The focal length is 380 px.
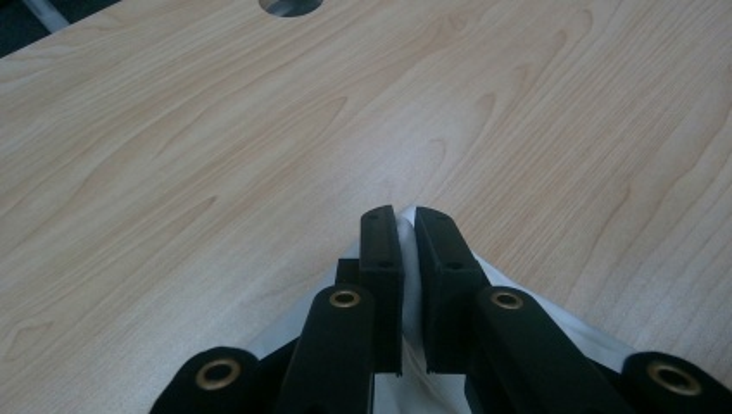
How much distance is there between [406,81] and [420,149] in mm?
53

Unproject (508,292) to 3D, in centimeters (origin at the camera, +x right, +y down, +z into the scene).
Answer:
(2.7, 1.6, 7.2)

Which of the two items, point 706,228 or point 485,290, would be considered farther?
point 706,228

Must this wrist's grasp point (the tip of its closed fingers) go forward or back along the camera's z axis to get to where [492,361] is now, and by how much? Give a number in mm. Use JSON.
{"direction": "back", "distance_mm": 54}

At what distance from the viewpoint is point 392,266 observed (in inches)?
3.08

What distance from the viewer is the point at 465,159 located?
0.694ft

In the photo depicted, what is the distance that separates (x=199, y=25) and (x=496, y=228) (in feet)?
0.801

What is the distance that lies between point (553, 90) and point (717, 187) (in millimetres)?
102

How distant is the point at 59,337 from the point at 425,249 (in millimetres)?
180

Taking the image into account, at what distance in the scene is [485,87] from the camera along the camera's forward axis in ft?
0.777

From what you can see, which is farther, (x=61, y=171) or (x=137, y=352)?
(x=61, y=171)

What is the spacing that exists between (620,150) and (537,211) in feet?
0.224

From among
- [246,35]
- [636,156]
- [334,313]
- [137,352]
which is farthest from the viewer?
[246,35]

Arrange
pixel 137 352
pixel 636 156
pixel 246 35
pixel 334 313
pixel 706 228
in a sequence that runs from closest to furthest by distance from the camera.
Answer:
pixel 334 313, pixel 137 352, pixel 706 228, pixel 636 156, pixel 246 35

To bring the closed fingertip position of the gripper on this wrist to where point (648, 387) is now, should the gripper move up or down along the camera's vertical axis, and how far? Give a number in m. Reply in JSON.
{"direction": "down", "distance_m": 0.017}

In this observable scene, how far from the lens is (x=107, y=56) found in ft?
0.825

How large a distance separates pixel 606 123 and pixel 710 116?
6.4 cm

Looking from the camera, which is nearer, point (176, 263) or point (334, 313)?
point (334, 313)

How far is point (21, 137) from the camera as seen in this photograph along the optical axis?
220mm

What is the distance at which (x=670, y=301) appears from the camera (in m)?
0.175

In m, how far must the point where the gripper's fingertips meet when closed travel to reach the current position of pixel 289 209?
0.098

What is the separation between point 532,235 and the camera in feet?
0.624

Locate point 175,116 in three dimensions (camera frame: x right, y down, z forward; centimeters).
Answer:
(-11.6, -5.5, 22.7)

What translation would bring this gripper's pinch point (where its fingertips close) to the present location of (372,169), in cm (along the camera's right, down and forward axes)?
(-0.6, -2.8, 9.5)

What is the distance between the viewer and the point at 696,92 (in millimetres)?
234

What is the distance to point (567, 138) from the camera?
0.715 feet

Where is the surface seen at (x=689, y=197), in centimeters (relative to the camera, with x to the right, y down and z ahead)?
(17.4, -0.5, 20.0)
